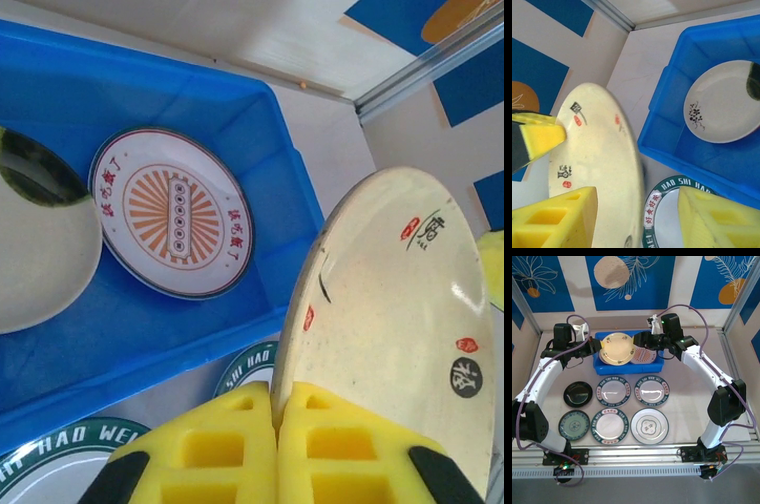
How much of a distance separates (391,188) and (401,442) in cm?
8.6

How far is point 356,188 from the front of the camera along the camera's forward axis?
0.113m

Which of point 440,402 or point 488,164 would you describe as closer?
point 440,402

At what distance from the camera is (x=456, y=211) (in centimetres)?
15.9

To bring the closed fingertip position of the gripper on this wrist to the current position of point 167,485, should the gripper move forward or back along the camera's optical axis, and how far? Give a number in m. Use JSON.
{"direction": "back", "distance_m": 0.035}

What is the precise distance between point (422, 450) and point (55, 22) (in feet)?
1.619

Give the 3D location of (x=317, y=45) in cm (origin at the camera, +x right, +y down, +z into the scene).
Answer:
(9.9, -31.0, 61.1)

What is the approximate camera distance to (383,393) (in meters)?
0.148

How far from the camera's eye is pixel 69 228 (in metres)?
0.319

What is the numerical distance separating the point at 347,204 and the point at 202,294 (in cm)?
28.7

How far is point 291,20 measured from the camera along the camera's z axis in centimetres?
54.0

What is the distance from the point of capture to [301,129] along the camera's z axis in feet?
2.082

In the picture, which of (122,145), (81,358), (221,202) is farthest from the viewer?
(221,202)

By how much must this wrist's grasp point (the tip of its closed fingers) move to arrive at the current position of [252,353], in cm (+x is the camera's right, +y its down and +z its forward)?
(-0.5, 6.6, 31.7)

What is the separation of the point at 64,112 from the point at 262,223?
21.7 cm

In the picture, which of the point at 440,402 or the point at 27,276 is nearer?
the point at 440,402

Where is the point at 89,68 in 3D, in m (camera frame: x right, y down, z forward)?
(-0.120, -0.135, 0.307)

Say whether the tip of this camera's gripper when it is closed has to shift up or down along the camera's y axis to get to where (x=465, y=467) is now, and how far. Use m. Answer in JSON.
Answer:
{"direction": "down", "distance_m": 0.054}

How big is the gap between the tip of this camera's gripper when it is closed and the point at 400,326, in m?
0.081

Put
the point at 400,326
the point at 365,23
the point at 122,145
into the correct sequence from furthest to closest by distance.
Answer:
the point at 365,23 → the point at 122,145 → the point at 400,326

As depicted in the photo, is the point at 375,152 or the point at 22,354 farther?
the point at 375,152

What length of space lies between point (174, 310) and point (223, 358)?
7.1 centimetres

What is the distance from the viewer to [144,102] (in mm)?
371

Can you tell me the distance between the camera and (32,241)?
0.990 ft

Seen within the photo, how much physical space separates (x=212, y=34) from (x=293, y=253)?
30.5cm

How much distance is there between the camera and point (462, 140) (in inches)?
28.81

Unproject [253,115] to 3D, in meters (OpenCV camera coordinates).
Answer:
(0.002, -0.146, 0.439)
